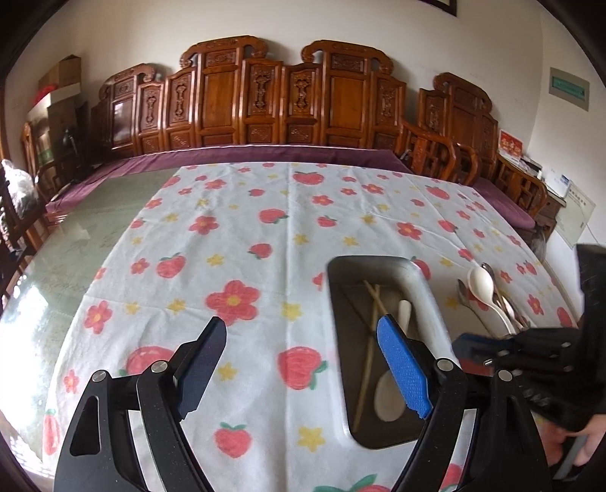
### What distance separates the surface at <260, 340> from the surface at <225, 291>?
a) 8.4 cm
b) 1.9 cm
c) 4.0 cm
a

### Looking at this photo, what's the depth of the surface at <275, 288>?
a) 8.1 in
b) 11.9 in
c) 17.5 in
b

